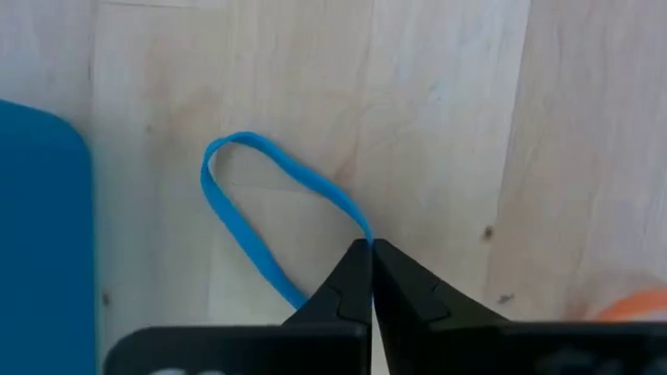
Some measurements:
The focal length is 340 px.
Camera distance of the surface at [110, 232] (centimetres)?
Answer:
12.2
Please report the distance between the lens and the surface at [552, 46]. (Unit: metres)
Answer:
0.102
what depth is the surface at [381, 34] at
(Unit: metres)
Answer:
0.107
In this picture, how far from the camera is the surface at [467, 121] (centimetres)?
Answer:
10.7
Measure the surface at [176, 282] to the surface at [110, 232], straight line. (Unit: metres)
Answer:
0.031
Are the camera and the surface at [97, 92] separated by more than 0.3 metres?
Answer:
nope
